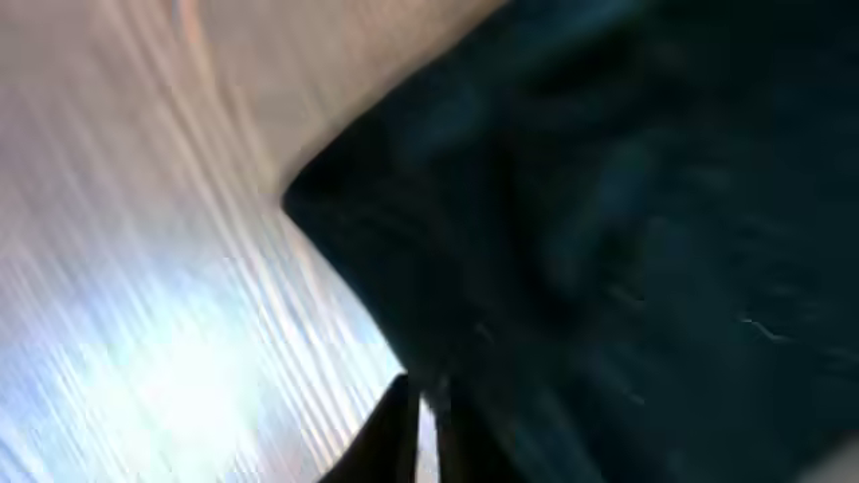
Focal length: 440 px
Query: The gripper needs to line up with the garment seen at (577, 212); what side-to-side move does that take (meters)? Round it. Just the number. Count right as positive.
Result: 0.07
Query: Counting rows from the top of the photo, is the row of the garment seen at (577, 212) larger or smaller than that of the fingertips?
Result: smaller
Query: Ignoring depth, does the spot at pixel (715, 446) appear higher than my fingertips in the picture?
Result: no
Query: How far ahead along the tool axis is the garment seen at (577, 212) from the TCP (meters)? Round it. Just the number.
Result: 0.11
